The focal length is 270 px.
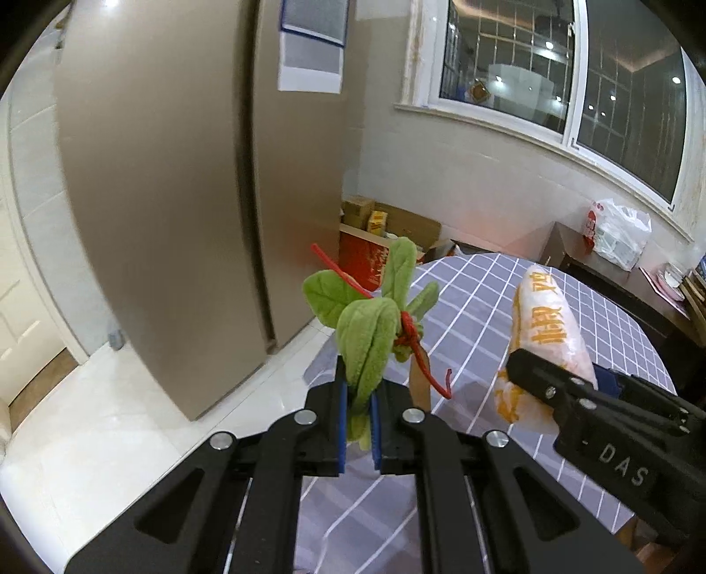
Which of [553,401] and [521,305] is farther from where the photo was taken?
[521,305]

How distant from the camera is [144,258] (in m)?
0.45

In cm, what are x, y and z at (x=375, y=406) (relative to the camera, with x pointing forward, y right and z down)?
(8.4, 0.7, 3.7)

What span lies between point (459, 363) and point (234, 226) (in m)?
0.63

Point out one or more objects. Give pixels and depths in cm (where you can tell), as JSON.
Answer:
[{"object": "thin red string", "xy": [413, 342]}, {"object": "flat tan tag", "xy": [419, 389], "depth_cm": 12.8}, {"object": "smooth bronze refrigerator", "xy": [177, 199], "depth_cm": 46.9}]

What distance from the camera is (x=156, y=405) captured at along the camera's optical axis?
784 mm

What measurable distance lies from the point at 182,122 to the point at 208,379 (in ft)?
2.44

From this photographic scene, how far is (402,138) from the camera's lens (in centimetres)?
112.3

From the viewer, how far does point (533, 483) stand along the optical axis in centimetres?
4.5

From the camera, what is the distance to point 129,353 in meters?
0.94

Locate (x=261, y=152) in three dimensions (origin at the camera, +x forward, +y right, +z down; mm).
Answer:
(604, -242, -372)

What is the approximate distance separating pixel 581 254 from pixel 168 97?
1191 millimetres

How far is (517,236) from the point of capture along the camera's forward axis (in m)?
1.06

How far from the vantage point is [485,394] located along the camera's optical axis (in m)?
0.20

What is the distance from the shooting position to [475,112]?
96.2 centimetres

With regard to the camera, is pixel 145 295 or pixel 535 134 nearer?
pixel 145 295

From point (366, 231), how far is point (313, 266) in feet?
1.23

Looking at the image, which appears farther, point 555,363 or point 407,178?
point 407,178
